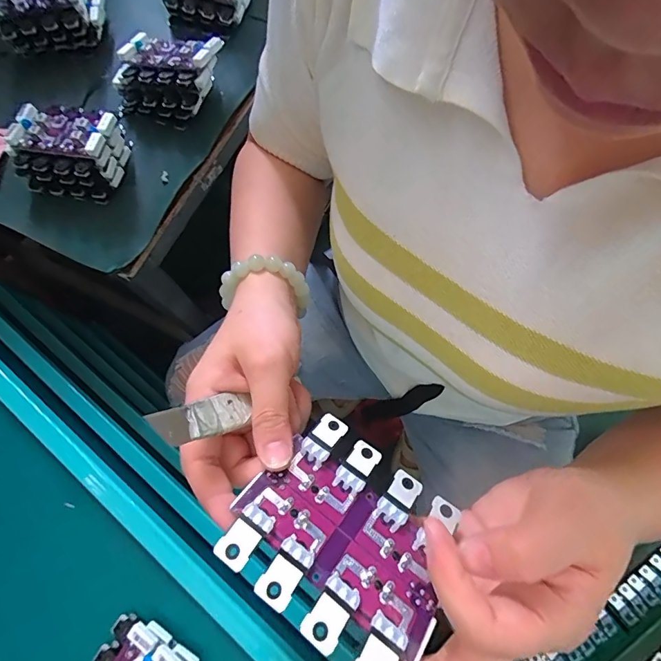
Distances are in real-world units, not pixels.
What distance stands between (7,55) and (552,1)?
0.683 m

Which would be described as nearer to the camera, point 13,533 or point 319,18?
point 319,18

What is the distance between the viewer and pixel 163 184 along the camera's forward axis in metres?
0.475

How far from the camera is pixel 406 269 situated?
10.07 inches

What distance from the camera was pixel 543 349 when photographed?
227 mm

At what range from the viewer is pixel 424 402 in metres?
0.461

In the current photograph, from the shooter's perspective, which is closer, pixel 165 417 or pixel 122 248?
pixel 165 417

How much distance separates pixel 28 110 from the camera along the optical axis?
432 mm

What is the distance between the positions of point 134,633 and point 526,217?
42.0 cm

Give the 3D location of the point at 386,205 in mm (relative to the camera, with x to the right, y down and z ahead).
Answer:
(34, -76, 246)

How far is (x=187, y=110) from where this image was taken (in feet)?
1.542

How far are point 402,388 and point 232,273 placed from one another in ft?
0.838

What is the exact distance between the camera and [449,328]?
0.835 feet

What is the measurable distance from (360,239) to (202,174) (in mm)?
318

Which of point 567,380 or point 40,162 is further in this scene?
point 40,162

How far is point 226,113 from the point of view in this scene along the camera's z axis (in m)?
0.492

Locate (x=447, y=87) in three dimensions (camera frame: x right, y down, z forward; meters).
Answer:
(0.052, -0.108, 0.178)

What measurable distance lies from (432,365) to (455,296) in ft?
0.200

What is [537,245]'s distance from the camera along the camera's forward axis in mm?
202

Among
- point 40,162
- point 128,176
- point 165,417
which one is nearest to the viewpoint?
point 165,417

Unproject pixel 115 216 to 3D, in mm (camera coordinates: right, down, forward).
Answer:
(-248, -131, 467)

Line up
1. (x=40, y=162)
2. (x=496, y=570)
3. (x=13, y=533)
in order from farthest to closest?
1. (x=13, y=533)
2. (x=40, y=162)
3. (x=496, y=570)

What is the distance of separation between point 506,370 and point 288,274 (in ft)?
0.517
